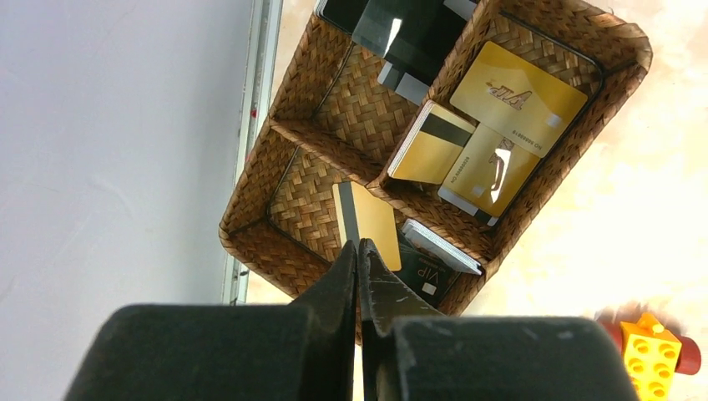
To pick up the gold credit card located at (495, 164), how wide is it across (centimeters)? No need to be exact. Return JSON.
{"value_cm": 5}
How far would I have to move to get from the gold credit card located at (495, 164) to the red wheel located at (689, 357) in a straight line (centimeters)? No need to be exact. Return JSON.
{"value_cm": 20}
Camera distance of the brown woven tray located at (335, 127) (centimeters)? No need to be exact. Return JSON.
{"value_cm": 33}
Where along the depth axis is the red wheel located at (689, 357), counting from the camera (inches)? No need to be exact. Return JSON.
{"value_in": 10}
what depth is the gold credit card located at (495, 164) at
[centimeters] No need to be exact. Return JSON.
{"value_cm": 29}
